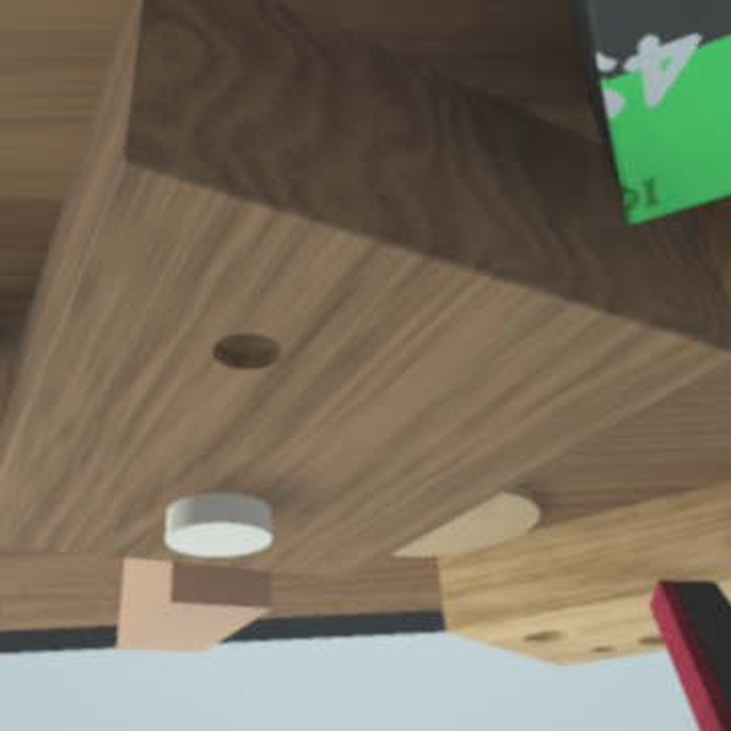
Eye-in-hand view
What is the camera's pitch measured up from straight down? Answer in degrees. Around 60°.
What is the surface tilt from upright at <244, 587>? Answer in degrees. Around 0°.
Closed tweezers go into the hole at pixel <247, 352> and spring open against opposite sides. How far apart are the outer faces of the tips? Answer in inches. Around 0.5in.
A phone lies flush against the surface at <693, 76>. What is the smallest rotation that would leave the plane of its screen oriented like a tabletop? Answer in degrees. Around 0°.
